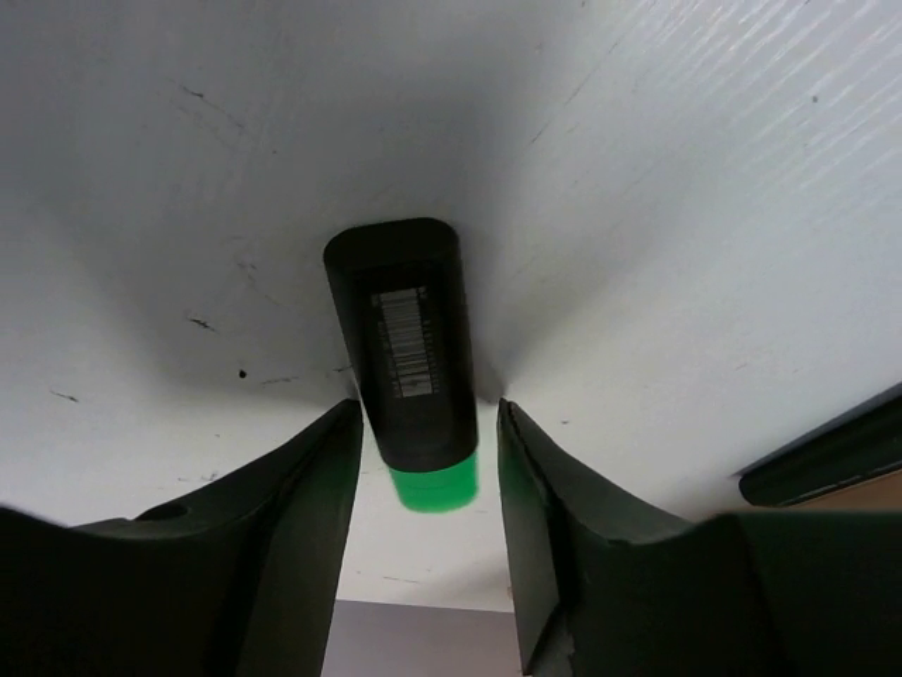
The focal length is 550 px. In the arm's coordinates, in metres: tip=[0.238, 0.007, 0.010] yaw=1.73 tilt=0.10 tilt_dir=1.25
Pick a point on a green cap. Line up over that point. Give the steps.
Green cap: pixel (437, 487)
Going straight down, the gripper lands at: (428, 408)
Error right in the picture ≈ 0.001 m
Error up in the picture ≈ -0.011 m
Picture right, in the arm's axes = (cos(yaw), sin(yaw)) = (cos(1.73), sin(1.73)) = (-0.159, 0.987)
Picture up, in the arm's axes = (-sin(yaw), cos(yaw)) = (-0.987, -0.159)
Move = error right * picture right + error up * picture up = 0.001 * (-0.159, 0.987) + (-0.011) * (-0.987, -0.159) = (0.011, 0.003) m
Goal = tip + move = (0.238, 0.007) + (0.011, 0.003) = (0.249, 0.010) m
Length of the move = sqrt(0.011^2 + 0.003^2) = 0.011 m
Already lined up (within 0.02 m)? 0.011 < 0.02, so yes
